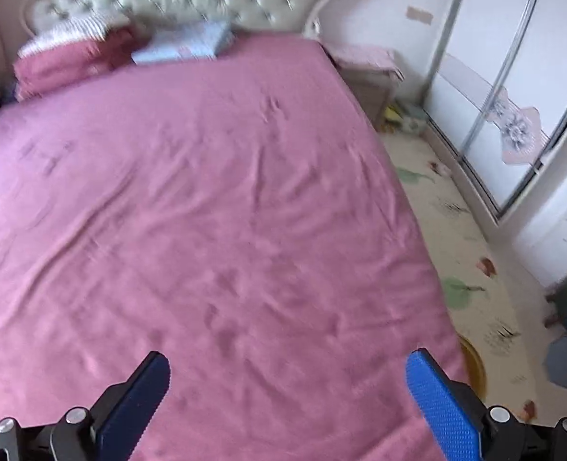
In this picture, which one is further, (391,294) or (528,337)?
(528,337)

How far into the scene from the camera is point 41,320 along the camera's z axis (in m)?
0.378

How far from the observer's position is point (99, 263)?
47.1cm

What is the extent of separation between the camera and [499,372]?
2.873 ft

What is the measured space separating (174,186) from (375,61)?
1.550 metres

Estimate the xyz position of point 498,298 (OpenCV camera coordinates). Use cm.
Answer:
(103.2, 28.8, 111.3)

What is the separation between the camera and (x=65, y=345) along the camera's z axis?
0.361m

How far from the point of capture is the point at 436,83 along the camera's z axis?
1.727m

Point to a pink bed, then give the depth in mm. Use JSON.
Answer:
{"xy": [201, 218], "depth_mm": 553}

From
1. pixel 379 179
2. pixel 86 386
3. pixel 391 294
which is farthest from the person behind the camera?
pixel 379 179

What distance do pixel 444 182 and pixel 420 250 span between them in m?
1.310

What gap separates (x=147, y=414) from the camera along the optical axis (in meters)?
0.080

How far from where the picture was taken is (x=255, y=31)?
4.867 feet

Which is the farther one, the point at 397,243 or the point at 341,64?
the point at 341,64

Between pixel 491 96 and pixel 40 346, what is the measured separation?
6.768ft

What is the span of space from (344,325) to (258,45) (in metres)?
1.489

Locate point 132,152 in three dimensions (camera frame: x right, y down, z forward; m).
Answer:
(-0.394, -0.217, 0.687)

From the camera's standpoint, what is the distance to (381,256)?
53.7 centimetres
